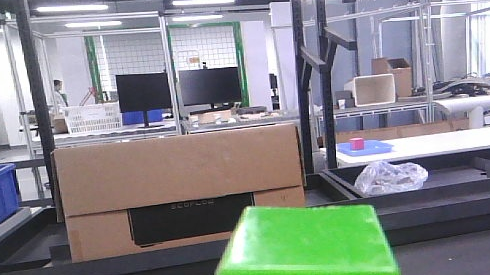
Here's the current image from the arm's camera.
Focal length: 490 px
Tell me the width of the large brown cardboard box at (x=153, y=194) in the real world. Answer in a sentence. The large brown cardboard box at (x=153, y=194) measures 0.21m across.
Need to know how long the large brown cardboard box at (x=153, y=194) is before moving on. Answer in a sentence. At its longest, the large brown cardboard box at (x=153, y=194) measures roughly 0.45m.
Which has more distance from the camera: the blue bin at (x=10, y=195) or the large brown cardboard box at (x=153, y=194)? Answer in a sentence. When the large brown cardboard box at (x=153, y=194) and the blue bin at (x=10, y=195) are compared by camera distance, the farther is the blue bin.
